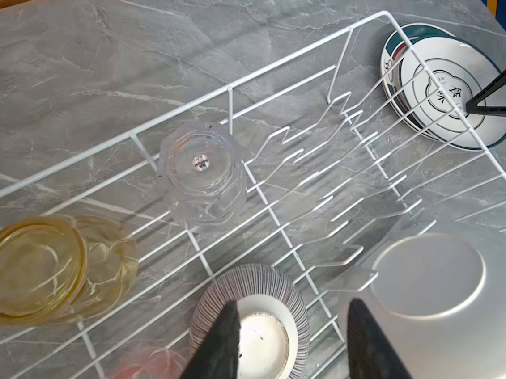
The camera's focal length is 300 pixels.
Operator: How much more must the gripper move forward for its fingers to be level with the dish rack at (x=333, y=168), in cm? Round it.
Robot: Around 27cm to go.
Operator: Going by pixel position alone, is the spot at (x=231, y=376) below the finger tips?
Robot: Yes.
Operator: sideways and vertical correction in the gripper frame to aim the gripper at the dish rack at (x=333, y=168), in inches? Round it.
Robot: It's 2in right and 4in down in the gripper's frame.
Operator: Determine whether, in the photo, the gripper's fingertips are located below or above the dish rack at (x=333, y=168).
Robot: The gripper's fingertips appear below the dish rack at (x=333, y=168) in the photo.
